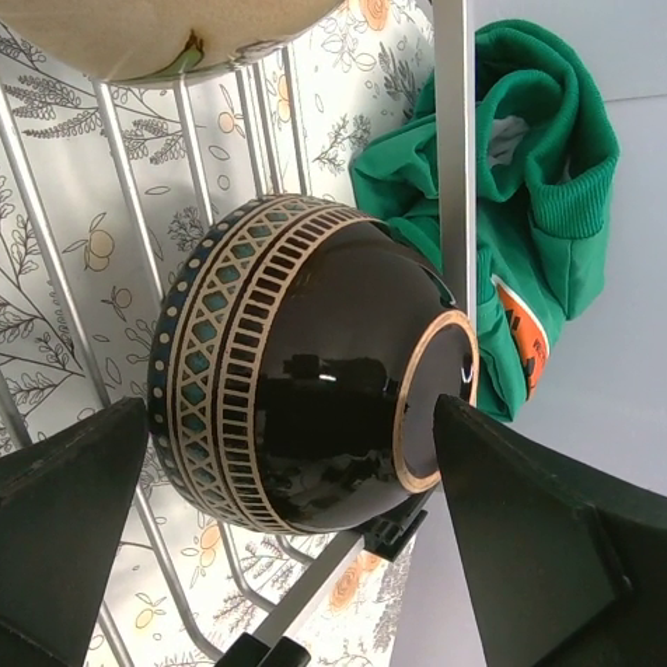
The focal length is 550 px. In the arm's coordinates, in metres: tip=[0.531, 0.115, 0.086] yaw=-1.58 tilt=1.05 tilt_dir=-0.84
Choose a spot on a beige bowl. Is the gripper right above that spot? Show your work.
Beige bowl: at (129, 39)
Spot straight below the gripper: (285, 407)
Offset right in the picture ≈ -0.039 m
Offset up in the picture ≈ 0.085 m
Picture right, in the arm's axes = (cos(yaw), sin(yaw)) = (cos(-1.58), sin(-1.58)) = (-0.009, -1.000)
Picture up, in the arm's axes = (-sin(yaw), cos(yaw)) = (1.000, -0.009)
Move = offset right × picture right + offset up × picture up = -0.039 × (-0.009, -1.000) + 0.085 × (1.000, -0.009) = (0.085, 0.038) m
New position = tip + move = (0.531, 0.115) + (0.085, 0.038) = (0.616, 0.153) m
Distance to move = √(0.085² + 0.038²) = 0.093 m
Lined up (within 0.02 m)? 0.093 ≥ 0.02, so no
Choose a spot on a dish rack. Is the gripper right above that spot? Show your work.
Dish rack: at (453, 32)
Spot straight below the gripper: (285, 407)
Offset right in the picture ≈ 0.051 m
Offset up in the picture ≈ 0.100 m
Picture right, in the arm's axes = (cos(yaw), sin(yaw)) = (cos(-1.58), sin(-1.58)) = (-0.009, -1.000)
Picture up, in the arm's axes = (-sin(yaw), cos(yaw)) = (1.000, -0.009)
Move = offset right × picture right + offset up × picture up = 0.051 × (-0.009, -1.000) + 0.100 × (1.000, -0.009) = (0.100, -0.052) m
New position = tip + move = (0.531, 0.115) + (0.100, -0.052) = (0.631, 0.063) m
Distance to move = √(0.100² + (-0.052)²) = 0.113 m
Lined up (within 0.02 m)? 0.113 ≥ 0.02, so no
